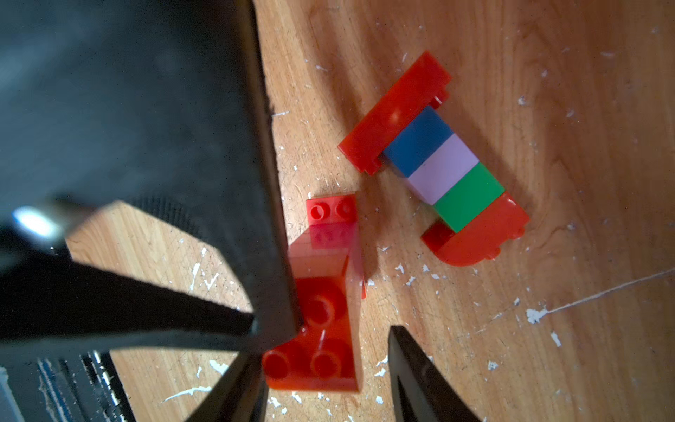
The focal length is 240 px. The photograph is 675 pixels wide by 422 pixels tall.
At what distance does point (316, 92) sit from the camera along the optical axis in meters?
0.161

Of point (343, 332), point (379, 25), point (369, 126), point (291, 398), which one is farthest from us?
point (291, 398)

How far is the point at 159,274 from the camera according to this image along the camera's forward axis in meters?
0.198

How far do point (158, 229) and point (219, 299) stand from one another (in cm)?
7.3

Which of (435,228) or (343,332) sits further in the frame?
(435,228)

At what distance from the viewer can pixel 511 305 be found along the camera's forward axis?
6.32 inches

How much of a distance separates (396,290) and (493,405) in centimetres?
10.6

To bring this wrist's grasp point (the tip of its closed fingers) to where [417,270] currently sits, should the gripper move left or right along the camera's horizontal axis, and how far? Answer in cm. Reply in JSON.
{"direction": "right", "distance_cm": 6.1}

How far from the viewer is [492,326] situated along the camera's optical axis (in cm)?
16.4

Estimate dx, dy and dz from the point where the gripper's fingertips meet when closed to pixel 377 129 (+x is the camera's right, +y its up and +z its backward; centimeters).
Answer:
(2.4, 8.8, -3.1)

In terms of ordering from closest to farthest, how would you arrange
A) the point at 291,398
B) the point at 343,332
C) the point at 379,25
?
the point at 343,332 < the point at 379,25 < the point at 291,398

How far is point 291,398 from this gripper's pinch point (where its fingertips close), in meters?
0.143

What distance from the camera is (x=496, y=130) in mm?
148

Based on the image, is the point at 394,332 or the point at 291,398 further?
the point at 291,398

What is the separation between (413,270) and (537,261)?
78 mm

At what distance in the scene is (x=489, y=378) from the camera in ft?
0.555

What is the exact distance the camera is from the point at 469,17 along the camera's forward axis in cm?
14.2

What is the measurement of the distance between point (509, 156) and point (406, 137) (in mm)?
77

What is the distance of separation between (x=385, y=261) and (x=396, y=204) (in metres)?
0.039

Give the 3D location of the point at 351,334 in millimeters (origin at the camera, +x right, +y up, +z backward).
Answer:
(7, -39, -78)

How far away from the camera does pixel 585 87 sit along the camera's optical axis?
0.452 feet

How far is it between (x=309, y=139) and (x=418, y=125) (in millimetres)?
74

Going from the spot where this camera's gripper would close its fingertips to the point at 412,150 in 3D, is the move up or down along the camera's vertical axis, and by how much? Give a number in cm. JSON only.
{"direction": "up", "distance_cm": 7.8}

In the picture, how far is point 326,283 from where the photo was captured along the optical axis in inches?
3.02

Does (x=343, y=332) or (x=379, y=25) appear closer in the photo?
(x=343, y=332)

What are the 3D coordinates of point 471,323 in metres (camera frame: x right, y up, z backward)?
(0.099, -0.077, -0.166)

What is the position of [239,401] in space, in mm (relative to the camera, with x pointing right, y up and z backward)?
(-26, -52, -67)
